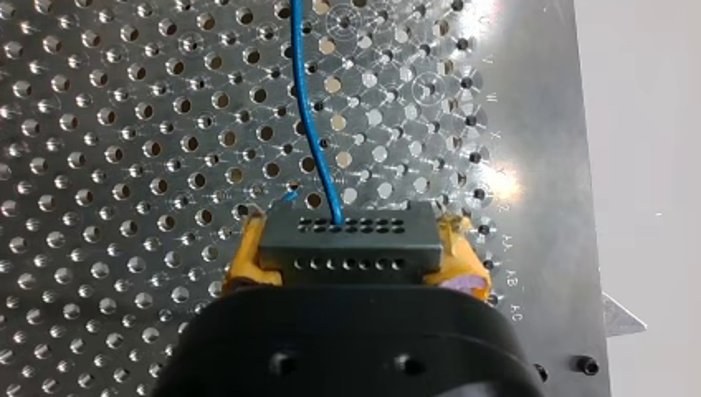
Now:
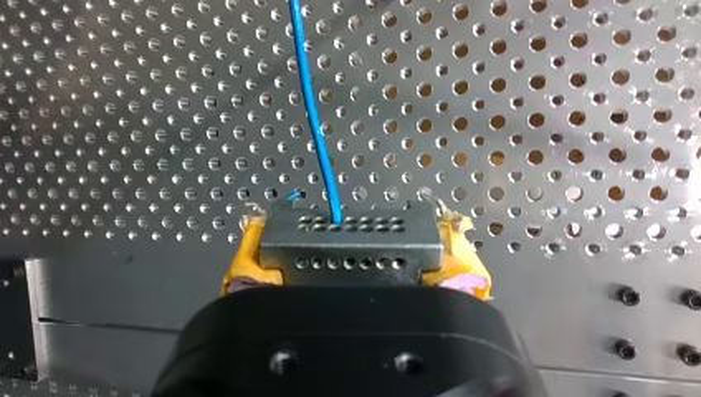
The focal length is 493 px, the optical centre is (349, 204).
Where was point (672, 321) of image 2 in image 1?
out of view
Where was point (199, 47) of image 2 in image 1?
out of view
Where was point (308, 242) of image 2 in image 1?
moved
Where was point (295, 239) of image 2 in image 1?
moved
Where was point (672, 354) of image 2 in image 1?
out of view
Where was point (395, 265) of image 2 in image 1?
moved
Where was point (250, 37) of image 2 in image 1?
out of view
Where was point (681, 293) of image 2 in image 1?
out of view
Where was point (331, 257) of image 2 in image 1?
moved
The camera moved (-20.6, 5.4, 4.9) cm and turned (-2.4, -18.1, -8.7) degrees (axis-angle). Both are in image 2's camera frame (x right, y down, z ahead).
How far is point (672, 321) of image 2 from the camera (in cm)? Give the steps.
Same point in image 1: out of view, so can't triangulate
Depth by eye ≈ 26.1 cm
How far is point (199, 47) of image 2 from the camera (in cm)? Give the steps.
Same point in image 1: out of view, so can't triangulate
Depth by eye ≈ 32.2 cm
